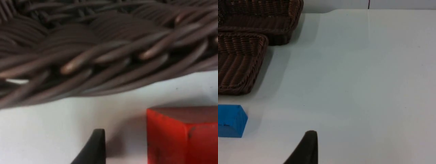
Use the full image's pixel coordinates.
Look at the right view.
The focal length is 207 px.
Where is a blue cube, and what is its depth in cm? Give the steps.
Location: (230, 121)
Edge pixels: (232, 104), (232, 137)
Size in pixels = 137 − 104 = 33 px
True size ≈ 6.6 cm
Depth = focal length × true size ÷ size in pixels = 207 × 6.6 ÷ 33 = 41.4 cm
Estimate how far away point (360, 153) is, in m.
0.40
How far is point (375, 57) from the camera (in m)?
0.57
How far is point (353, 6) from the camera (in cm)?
72.6
